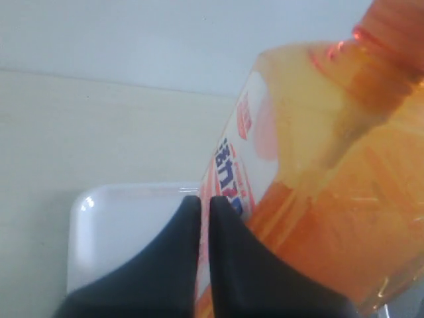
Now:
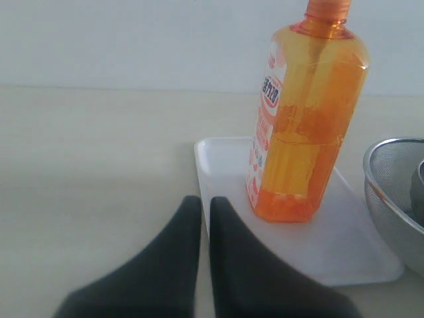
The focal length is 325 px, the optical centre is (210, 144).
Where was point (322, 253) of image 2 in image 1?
out of view
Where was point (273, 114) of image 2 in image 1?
hidden
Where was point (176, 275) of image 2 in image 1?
on the gripper
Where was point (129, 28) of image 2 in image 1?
out of view
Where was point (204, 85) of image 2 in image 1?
[104, 76]
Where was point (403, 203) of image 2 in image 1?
out of view
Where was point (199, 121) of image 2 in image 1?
[90, 145]
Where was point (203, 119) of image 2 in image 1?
[96, 141]
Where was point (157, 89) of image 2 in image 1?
[24, 75]
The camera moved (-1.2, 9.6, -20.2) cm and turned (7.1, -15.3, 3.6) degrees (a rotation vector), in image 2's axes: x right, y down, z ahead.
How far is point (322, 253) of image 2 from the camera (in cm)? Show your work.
In image 1: out of view, so can't triangulate
Depth by eye ≈ 35.4 cm
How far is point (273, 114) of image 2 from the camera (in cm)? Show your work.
In image 1: hidden, so can't triangulate
Depth by eye ≈ 31.6 cm
